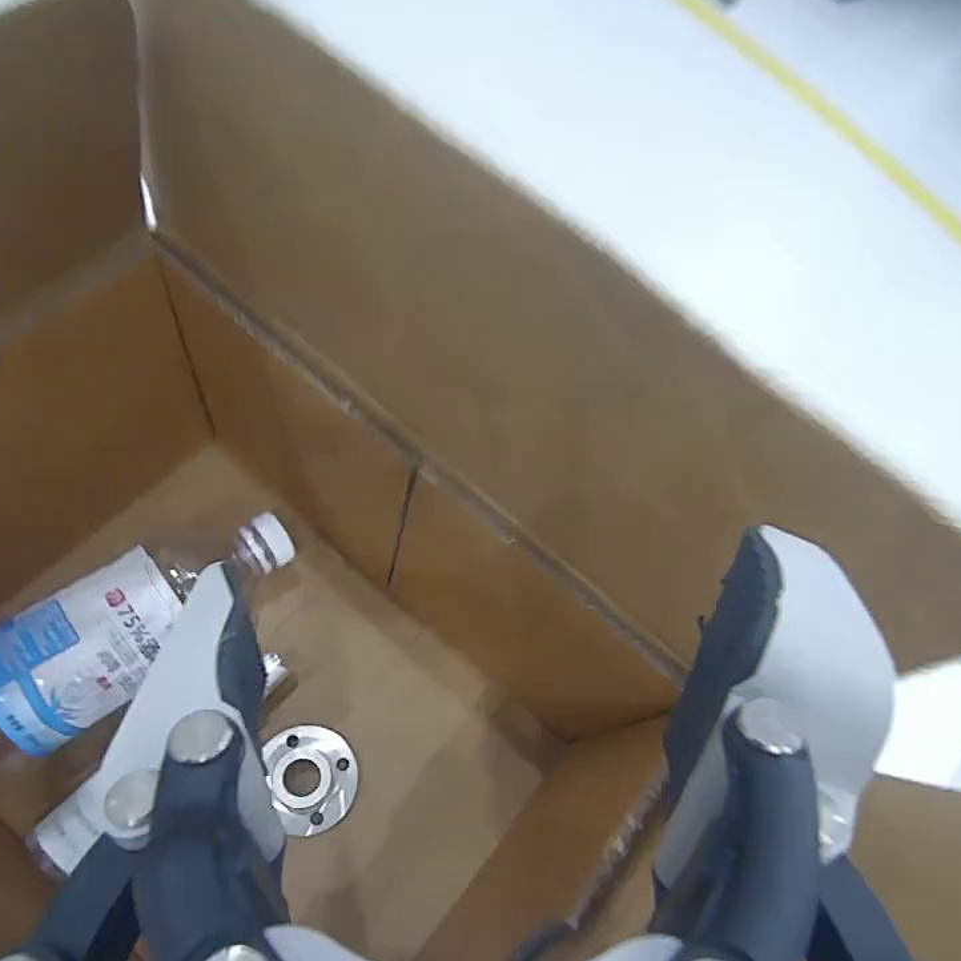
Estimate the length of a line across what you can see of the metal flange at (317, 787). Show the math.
Actual span ≈ 5.7 cm
Edge pixels: (299, 725), (329, 829)
Apparent span = √((329 - 299)² + (829 - 725)²) = 108 px
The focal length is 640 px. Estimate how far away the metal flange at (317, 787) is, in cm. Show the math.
Distance = focal length · actual span / apparent span = 640 · 5.7 / 108 = 33.8 cm
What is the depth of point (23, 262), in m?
0.21
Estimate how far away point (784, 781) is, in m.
0.07
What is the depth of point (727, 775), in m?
0.08
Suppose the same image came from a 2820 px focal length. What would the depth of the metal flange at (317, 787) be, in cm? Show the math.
Distance = focal length · actual span / apparent span = 2820 · 5.7 / 108 = 148.8 cm
